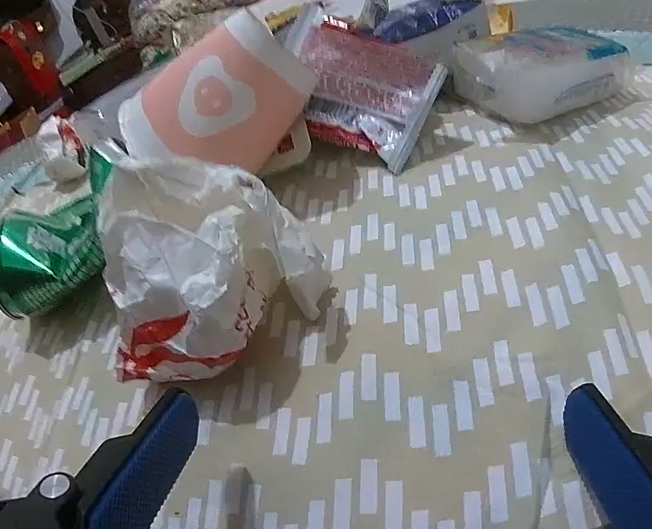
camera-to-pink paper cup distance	7 inches
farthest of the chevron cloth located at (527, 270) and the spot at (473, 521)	the chevron cloth located at (527, 270)
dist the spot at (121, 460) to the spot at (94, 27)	94 inches
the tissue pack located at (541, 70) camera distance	8 inches
